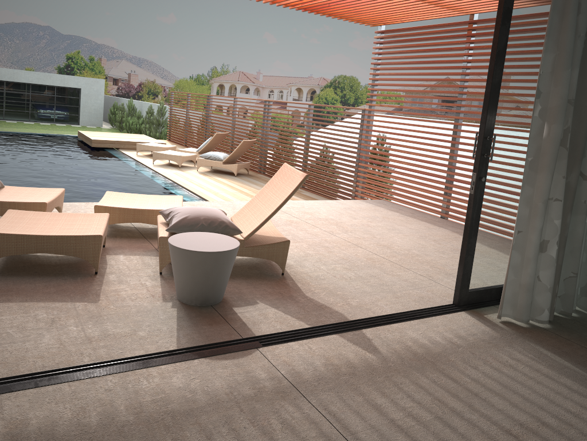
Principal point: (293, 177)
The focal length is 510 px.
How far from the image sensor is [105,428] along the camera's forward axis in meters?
1.99

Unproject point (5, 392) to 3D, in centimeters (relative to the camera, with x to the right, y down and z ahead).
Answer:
(-122, 91, 215)

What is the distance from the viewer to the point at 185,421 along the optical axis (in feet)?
6.85

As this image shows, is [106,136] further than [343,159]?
Yes

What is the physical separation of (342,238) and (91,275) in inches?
106

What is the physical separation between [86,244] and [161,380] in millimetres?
1584

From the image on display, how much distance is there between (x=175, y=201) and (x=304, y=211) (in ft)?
6.85

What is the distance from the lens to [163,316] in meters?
3.09

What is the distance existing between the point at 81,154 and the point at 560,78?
11.3 meters

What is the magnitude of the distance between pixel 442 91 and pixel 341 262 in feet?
12.1

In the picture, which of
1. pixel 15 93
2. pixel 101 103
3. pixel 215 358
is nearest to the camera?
pixel 215 358

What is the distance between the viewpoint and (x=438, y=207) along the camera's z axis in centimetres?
722

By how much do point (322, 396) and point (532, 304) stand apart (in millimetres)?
1933

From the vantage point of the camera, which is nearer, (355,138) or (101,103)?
(355,138)

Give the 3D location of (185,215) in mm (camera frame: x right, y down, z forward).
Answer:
(-836, 287, 3922)

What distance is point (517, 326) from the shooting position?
11.4 ft

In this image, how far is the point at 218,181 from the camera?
10.2 metres

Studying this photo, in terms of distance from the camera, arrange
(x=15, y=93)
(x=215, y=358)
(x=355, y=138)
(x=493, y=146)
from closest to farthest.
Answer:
(x=215, y=358)
(x=493, y=146)
(x=355, y=138)
(x=15, y=93)

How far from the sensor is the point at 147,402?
2.19 meters

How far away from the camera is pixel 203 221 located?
3.90 meters

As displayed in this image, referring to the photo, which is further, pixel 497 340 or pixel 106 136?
pixel 106 136

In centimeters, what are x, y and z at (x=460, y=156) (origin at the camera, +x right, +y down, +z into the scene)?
(228, -29, 691)

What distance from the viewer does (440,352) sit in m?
2.95
